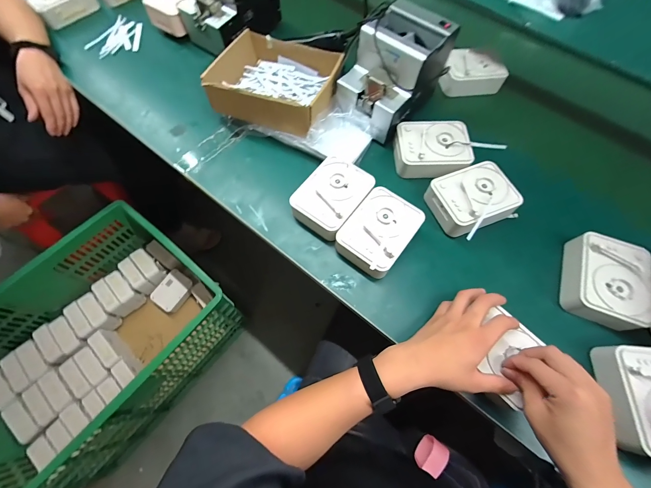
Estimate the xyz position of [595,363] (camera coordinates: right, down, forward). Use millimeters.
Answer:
(385, 171, 414)

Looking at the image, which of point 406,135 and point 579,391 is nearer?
point 579,391

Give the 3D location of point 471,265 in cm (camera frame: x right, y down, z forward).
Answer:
(24.5, 3.6, 48.8)

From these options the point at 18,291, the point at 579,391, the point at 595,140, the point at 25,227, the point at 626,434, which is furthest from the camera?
the point at 25,227

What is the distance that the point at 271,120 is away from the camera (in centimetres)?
53.9

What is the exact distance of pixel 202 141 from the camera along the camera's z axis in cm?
57.2

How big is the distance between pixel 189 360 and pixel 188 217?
0.55 m

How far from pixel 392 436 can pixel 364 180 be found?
44.3 cm

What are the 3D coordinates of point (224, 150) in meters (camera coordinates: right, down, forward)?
(-0.196, -0.181, 0.562)

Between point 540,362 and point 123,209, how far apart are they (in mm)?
1045

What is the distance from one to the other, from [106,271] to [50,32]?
0.67m

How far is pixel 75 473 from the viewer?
2.442 ft

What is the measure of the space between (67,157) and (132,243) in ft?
1.02

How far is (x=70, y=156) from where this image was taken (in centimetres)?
78.8

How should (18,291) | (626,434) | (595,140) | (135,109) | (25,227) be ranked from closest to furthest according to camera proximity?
1. (626,434)
2. (135,109)
3. (595,140)
4. (18,291)
5. (25,227)

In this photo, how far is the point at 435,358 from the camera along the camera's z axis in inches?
13.26

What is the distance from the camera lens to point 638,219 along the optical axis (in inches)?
31.79

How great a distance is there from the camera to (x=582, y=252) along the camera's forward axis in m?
0.44

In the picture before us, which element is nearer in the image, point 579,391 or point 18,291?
point 579,391

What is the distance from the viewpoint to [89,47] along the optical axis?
26.15 inches

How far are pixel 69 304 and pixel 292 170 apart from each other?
3.032ft

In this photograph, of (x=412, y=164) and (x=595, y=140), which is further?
(x=595, y=140)

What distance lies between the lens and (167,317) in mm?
995
